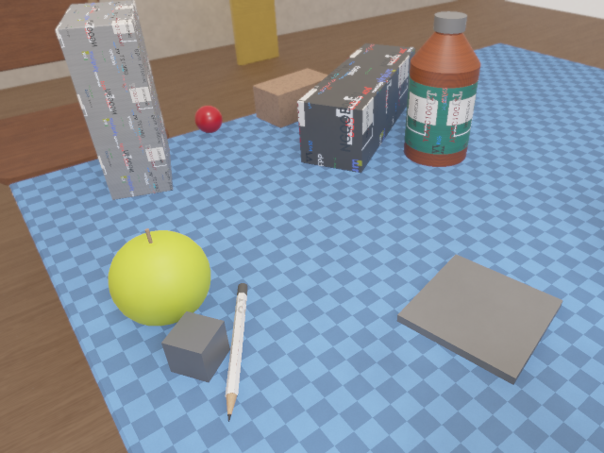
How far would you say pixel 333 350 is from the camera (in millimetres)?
315

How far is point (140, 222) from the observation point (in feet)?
1.469

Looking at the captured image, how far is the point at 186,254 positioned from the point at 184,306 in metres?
0.033

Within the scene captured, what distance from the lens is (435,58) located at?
449 millimetres

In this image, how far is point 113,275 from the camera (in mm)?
315

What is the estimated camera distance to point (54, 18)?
1.487 m

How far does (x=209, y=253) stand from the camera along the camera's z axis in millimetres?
405

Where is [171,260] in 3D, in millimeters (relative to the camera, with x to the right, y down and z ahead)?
(-82, 21, 312)

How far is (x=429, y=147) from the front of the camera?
0.492 m

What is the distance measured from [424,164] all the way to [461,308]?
8.52 inches

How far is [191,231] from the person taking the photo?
1.416 feet

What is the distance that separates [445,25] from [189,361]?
0.363 metres

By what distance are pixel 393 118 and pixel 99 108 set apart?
32.1cm

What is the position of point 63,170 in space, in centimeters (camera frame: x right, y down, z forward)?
(-25.2, -6.0, 53.6)

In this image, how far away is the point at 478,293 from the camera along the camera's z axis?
13.33 inches

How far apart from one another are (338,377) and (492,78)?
584mm

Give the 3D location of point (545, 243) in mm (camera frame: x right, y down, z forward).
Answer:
(203, 15, 390)
